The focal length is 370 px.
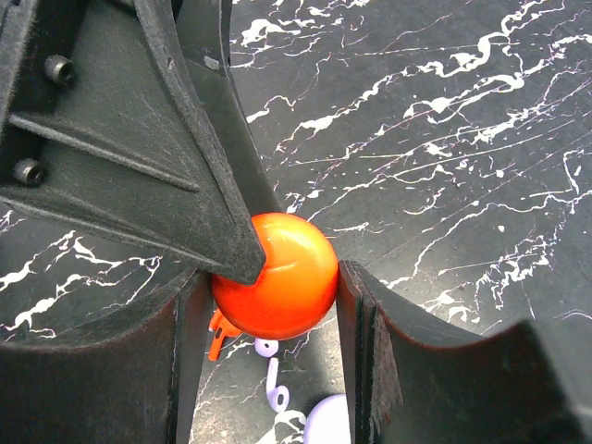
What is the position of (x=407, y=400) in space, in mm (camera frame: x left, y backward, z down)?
(-21, -68, 33)

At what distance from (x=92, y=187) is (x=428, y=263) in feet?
0.75

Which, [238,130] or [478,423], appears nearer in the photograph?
[478,423]

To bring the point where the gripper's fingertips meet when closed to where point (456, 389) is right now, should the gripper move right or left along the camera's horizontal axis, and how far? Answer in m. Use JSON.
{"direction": "right", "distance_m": 0.033}

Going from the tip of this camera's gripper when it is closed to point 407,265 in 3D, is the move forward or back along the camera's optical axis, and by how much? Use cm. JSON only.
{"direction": "forward", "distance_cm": 11.9}

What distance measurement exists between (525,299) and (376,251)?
110 millimetres

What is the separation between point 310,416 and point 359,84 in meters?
0.27

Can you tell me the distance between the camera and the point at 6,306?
0.26m

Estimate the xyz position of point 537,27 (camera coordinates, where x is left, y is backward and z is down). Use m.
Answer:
(-0.238, -0.355, -0.195)

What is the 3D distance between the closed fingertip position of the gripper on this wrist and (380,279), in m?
0.14

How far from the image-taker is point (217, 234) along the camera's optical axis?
115mm

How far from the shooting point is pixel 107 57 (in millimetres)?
101

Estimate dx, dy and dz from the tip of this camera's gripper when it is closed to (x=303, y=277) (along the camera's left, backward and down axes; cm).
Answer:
(-1.1, 1.7, 0.2)

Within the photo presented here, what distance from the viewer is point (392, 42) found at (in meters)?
0.35

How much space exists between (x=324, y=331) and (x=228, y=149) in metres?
0.15

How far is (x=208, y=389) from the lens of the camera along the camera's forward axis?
23.9cm

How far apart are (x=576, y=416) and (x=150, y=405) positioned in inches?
2.99

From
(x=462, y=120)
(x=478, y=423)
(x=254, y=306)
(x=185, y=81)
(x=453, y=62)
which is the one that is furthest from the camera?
(x=453, y=62)

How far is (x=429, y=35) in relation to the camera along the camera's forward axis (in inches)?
13.85

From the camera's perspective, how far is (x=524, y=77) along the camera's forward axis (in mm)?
332

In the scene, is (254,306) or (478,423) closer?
(478,423)

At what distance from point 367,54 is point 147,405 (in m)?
0.35

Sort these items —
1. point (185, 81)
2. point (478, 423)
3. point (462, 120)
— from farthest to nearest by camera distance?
point (462, 120) → point (185, 81) → point (478, 423)

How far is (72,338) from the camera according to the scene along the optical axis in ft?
0.22

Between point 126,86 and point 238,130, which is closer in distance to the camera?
point 126,86

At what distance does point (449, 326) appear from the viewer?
80 mm

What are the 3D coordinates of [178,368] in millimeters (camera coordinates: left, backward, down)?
(32, -99, 39)
